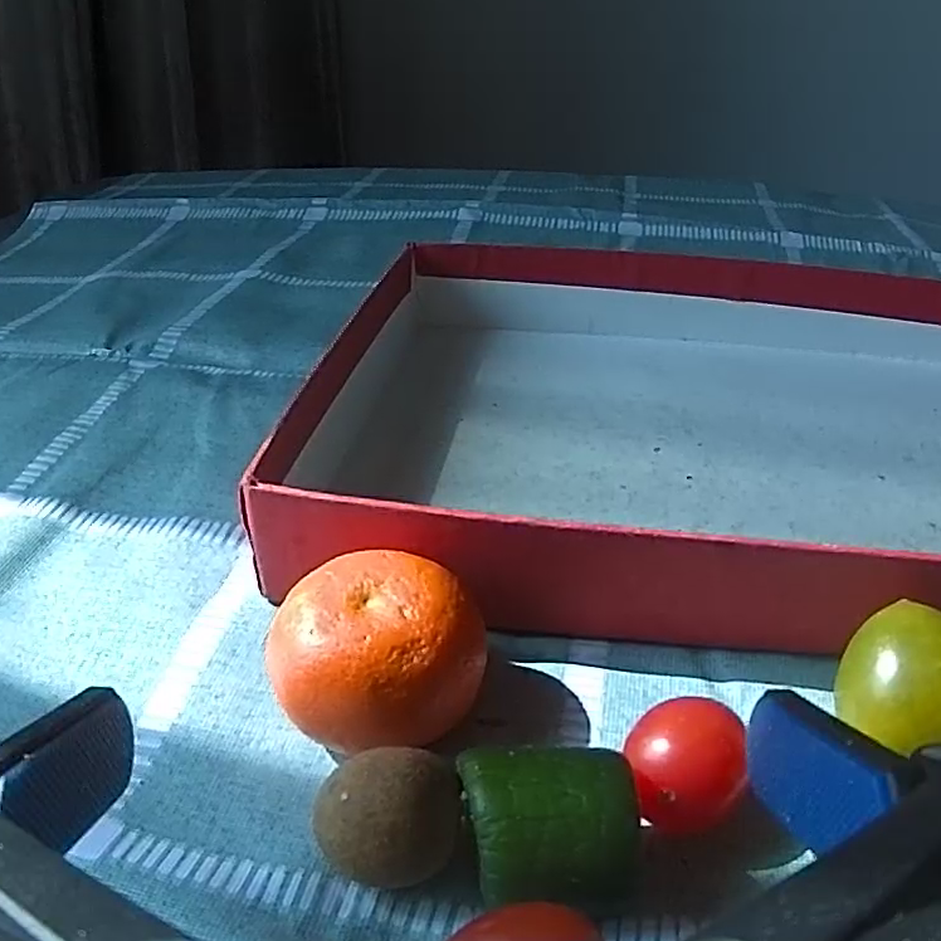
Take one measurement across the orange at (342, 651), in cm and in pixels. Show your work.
Actual span ≈ 4.4 cm
Edge pixels: (265, 659), (484, 639)
Span in the image = sqrt((484 - 265)^2 + (659 - 639)^2) = 220 px
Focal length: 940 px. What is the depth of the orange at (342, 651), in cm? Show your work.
Depth = focal length * actual span / span in the image = 940 * 4.4 / 220 = 18.8 cm
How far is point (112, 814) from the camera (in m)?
0.169
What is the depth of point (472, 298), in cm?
36.9
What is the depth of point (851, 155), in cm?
107.1
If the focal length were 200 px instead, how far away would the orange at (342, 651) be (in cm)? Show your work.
Depth = focal length * actual span / span in the image = 200 * 4.4 / 220 = 4.0 cm
